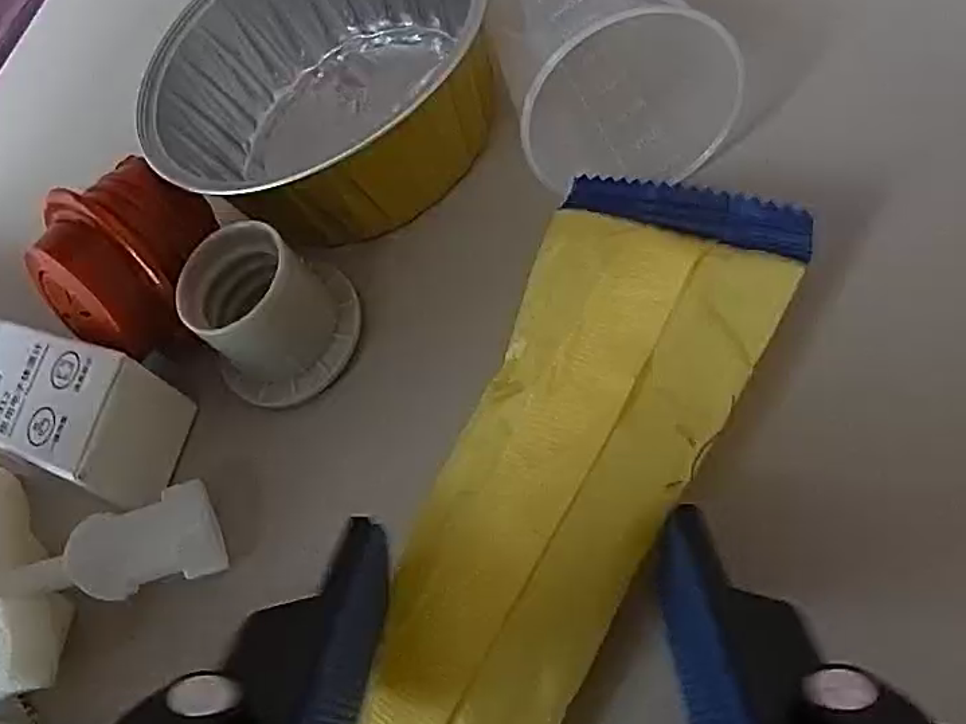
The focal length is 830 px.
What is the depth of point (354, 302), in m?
0.160
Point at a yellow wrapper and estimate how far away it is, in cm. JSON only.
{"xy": [638, 340], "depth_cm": 12.2}
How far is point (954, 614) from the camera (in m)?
0.111
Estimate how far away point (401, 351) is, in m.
0.158
